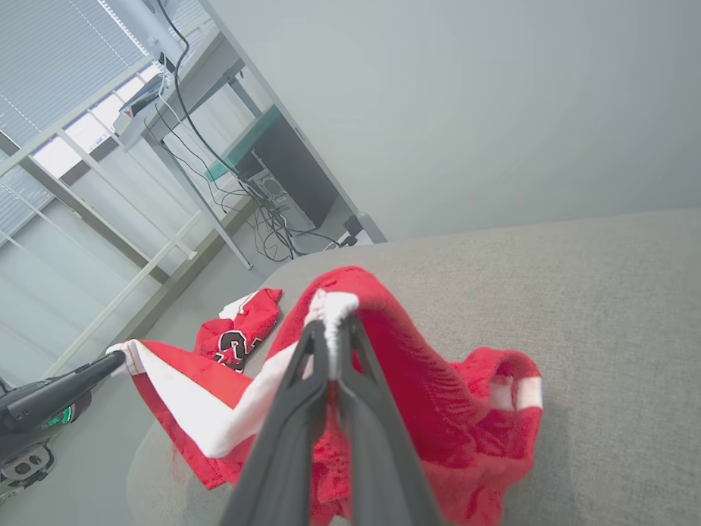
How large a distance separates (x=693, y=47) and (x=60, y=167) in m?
2.11

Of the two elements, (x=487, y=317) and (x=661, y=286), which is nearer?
(x=661, y=286)

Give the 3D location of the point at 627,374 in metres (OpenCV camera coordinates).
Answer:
(0.175, 0.070, 0.243)

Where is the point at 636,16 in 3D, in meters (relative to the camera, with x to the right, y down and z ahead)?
(0.316, -0.273, 0.417)

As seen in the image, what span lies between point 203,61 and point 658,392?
983 mm

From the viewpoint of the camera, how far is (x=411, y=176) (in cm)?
78.1

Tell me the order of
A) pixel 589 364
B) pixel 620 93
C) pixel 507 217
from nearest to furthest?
pixel 589 364
pixel 620 93
pixel 507 217

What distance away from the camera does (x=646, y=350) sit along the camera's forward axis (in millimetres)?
248

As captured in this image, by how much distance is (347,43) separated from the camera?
0.62 m

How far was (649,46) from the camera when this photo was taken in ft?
1.42

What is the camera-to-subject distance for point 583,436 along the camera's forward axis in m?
0.23

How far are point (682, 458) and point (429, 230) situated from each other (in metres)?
0.71

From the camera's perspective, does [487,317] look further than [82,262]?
No

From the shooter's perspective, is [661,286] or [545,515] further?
[661,286]

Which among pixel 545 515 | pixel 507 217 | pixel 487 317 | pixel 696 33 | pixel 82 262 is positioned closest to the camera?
pixel 545 515

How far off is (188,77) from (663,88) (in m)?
0.95

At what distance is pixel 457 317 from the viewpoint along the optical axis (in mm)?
358

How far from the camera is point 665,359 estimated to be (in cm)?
23.8

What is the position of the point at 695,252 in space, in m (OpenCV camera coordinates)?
(0.256, -0.008, 0.285)

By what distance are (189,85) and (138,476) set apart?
90.0 cm

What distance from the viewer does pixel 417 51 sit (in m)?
0.57

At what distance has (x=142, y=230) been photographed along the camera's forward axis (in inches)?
71.89

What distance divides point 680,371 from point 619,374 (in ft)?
0.10
